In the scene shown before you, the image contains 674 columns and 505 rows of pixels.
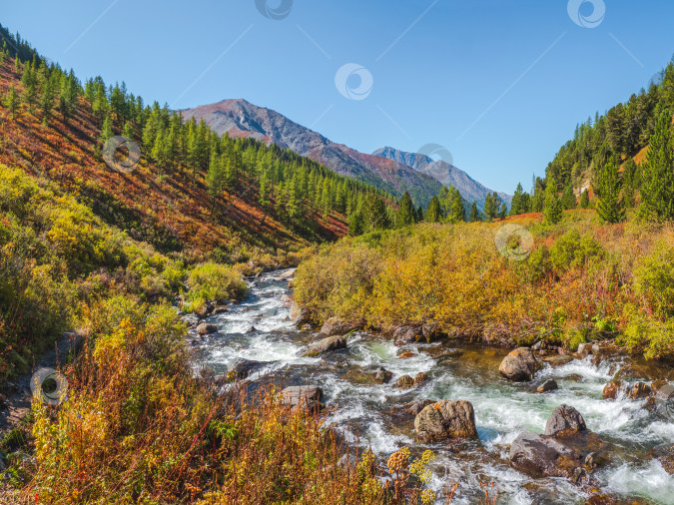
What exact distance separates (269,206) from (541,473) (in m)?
75.5

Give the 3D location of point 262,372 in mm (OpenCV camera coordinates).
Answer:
(-2802, 4501, 13095)

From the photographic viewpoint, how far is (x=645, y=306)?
11.3 meters

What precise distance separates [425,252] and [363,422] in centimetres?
1015

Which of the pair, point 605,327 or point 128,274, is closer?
point 605,327

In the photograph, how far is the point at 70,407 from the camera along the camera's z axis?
13.9ft

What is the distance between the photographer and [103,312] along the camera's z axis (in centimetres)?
999

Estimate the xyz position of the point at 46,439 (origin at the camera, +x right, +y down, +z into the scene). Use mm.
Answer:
(-2980, 1921, 3603)

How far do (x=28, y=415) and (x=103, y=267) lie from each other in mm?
19063

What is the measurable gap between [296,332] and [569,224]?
23722 millimetres

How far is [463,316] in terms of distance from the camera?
50.3ft

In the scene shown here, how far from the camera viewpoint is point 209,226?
54.8 meters

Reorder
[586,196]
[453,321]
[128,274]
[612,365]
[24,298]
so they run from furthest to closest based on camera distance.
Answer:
1. [586,196]
2. [128,274]
3. [453,321]
4. [612,365]
5. [24,298]

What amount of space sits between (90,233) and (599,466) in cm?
2856

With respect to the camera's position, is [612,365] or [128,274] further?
[128,274]

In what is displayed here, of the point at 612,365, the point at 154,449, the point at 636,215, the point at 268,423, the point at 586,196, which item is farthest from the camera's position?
the point at 586,196

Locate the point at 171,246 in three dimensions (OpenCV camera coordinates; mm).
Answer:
(-20656, -787, 43706)

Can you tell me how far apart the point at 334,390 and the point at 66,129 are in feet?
230

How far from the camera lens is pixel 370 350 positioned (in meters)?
15.7

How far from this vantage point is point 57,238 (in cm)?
1991

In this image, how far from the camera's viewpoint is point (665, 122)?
3136 cm

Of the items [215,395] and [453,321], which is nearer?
[215,395]

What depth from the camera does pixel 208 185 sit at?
63128mm
